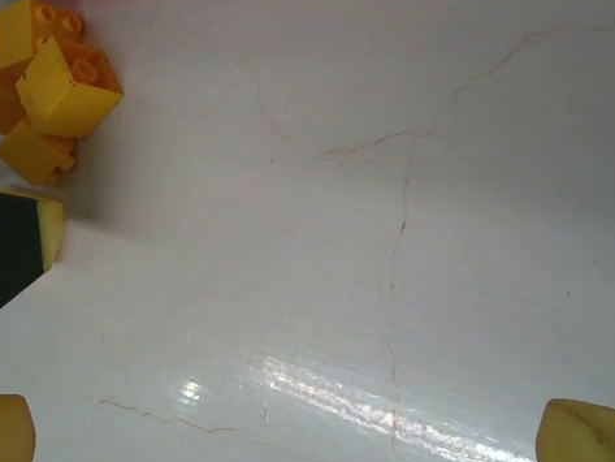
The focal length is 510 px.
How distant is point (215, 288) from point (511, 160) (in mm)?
138

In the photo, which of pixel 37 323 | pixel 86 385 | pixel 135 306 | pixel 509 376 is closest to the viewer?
pixel 509 376

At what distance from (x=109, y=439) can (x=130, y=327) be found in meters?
0.067

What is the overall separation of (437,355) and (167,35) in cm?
19.5

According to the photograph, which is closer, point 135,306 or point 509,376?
point 509,376

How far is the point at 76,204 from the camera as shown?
28.6cm

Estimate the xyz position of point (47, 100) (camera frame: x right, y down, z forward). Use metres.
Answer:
(-0.130, -0.065, 0.248)

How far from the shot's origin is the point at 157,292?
0.256m

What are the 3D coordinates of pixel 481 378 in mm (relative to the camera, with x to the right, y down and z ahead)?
(61, 52, 183)

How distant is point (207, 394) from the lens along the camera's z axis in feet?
0.793

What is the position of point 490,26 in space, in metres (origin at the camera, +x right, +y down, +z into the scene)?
(0.063, -0.070, 0.180)

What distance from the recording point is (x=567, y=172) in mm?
170

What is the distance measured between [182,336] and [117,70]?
0.144m

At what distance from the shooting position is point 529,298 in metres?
0.175

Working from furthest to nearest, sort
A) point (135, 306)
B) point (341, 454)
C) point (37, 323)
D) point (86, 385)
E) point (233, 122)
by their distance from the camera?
point (37, 323) > point (86, 385) > point (135, 306) > point (233, 122) > point (341, 454)

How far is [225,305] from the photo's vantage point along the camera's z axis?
9.26 inches

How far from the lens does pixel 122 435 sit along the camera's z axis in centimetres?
27.0

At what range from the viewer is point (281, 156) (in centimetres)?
22.0

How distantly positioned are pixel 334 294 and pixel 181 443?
0.383ft

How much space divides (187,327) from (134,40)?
15.0cm

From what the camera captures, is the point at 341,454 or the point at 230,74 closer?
the point at 341,454

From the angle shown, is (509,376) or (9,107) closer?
(509,376)

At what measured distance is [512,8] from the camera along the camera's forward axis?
177 mm
